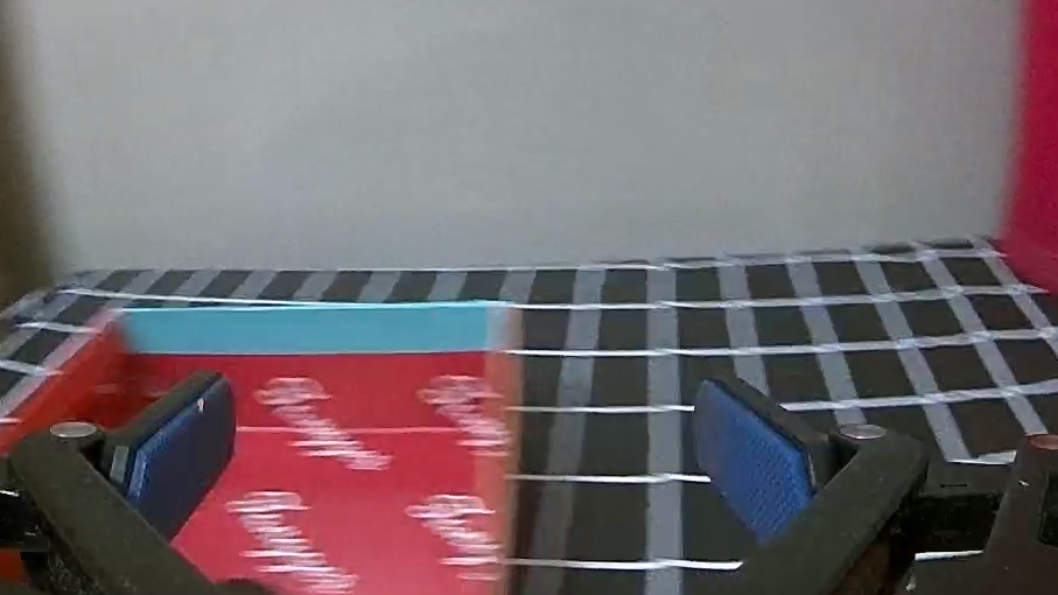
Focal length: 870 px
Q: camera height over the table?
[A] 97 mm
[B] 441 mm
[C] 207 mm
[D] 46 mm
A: [C] 207 mm
